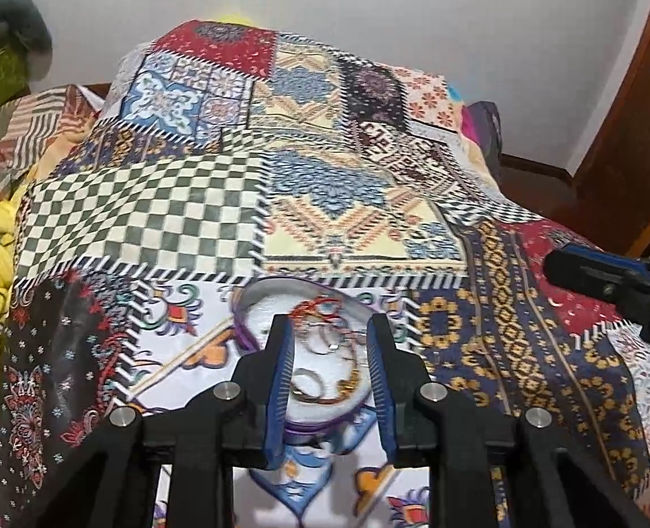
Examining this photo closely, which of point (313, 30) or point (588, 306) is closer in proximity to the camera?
point (588, 306)

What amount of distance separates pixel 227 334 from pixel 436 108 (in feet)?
2.244

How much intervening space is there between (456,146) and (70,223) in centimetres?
70.0

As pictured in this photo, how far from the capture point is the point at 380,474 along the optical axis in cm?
17.8

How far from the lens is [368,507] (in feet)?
0.530

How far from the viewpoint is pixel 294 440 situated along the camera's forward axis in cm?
18.3

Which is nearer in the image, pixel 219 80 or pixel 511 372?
pixel 511 372

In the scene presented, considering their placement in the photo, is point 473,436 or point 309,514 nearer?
point 473,436

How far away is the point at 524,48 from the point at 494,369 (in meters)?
1.725

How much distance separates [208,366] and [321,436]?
81 millimetres

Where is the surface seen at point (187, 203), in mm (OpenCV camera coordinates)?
(-112, -47, 264)

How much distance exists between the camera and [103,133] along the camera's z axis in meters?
0.391

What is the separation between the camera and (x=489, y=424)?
7.0 cm

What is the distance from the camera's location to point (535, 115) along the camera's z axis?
61.52 inches

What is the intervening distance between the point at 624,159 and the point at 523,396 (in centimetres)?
196.4

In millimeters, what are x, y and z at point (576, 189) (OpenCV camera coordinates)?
(1599, -444, 1760)

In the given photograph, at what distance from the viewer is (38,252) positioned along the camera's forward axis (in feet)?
0.785

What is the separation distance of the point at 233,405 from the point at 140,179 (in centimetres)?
27.7

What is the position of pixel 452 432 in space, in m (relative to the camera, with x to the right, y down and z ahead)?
(0.027, 0.037, 0.066)

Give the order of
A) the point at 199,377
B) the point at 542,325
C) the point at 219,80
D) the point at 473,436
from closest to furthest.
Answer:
the point at 473,436, the point at 199,377, the point at 542,325, the point at 219,80

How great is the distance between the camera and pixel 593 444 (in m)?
0.182

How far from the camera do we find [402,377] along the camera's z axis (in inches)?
3.51

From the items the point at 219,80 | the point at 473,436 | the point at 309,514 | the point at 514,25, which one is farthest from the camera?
the point at 514,25
